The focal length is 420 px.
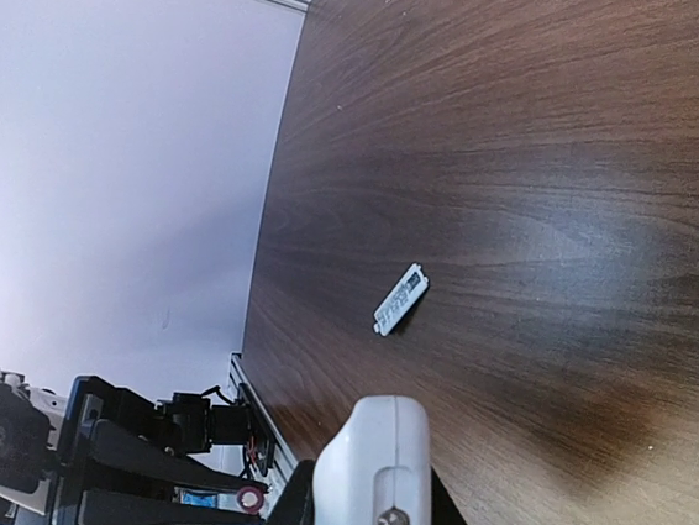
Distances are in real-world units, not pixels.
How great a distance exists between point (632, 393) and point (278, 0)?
0.866 m

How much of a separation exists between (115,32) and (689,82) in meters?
0.839

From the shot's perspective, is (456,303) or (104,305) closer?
(456,303)

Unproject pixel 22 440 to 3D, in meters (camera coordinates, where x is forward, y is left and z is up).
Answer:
(0.115, 0.123, -0.068)

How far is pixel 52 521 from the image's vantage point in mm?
134

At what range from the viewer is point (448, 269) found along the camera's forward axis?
264mm

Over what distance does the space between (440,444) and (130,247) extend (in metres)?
0.643

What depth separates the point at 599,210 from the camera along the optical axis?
16.9 cm

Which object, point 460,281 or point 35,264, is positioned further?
point 35,264

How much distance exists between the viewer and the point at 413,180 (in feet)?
1.026

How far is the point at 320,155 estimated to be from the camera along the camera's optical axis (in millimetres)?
503

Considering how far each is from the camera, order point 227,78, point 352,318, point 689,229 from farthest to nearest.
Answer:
point 227,78
point 352,318
point 689,229

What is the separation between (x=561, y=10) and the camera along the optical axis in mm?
191

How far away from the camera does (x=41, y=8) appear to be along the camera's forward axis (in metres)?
0.540

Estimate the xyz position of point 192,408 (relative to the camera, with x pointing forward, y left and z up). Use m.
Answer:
(0.544, 0.224, -0.207)

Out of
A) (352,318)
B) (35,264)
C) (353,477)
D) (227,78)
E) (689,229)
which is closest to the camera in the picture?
(353,477)

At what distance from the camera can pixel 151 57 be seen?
65.4cm

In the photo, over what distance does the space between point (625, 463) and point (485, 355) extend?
0.102 m

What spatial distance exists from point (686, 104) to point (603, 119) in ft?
0.147

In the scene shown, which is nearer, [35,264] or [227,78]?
[35,264]

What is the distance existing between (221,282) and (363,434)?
2.408 feet

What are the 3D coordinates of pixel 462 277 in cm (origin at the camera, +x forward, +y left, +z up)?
(25.1, -6.9, -0.9)

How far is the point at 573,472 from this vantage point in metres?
0.158
